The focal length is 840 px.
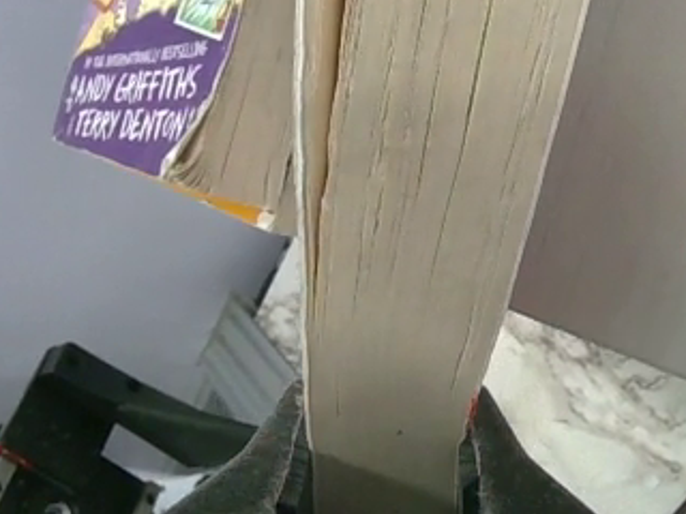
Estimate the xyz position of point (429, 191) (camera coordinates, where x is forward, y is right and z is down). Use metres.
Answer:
(0.097, 0.010, -0.007)

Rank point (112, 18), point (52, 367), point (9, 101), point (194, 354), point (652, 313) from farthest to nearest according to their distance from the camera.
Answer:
point (194, 354) → point (9, 101) → point (52, 367) → point (112, 18) → point (652, 313)

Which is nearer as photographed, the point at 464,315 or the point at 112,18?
the point at 464,315

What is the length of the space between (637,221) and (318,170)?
0.111 meters

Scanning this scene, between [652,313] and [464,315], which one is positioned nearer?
[464,315]

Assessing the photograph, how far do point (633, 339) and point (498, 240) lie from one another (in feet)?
0.302

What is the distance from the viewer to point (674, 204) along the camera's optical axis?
0.581 feet

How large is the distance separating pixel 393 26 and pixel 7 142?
69.8 centimetres

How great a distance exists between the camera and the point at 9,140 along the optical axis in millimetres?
724

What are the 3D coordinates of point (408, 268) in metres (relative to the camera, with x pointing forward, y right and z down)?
(0.101, 0.008, 0.001)

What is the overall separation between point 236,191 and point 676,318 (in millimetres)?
123

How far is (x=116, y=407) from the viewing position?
44.0 centimetres

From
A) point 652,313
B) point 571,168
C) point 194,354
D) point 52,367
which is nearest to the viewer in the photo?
point 652,313

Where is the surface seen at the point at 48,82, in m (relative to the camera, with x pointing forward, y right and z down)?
(0.716, -0.238, -0.142)

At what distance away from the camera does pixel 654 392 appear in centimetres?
53.7

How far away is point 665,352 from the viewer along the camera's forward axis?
0.172 metres

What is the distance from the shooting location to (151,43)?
0.275 metres

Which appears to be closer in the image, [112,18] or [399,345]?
[399,345]

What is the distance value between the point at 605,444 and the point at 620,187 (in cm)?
9.8

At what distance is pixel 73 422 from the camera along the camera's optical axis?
0.443m

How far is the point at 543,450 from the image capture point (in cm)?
59.2

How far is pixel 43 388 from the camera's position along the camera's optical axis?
43.5 centimetres

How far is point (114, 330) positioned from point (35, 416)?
1.470 ft
